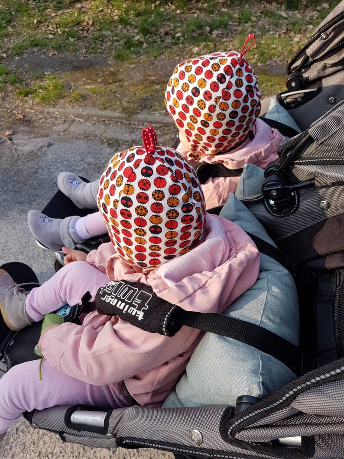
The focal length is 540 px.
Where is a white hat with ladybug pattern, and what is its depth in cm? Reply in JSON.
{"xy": [150, 203], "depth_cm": 78.5}
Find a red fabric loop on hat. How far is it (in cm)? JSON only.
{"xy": [149, 139], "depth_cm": 79.0}
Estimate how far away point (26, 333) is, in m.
1.006
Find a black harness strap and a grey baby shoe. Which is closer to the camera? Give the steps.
Black harness strap: pixel (176, 317), depth: about 78.5 cm
Grey baby shoe: pixel (53, 230), depth: about 118.3 cm
Depths: 78.5 < 118.3
Closer: black harness strap
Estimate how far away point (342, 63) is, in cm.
119.3
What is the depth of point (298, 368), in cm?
75.7
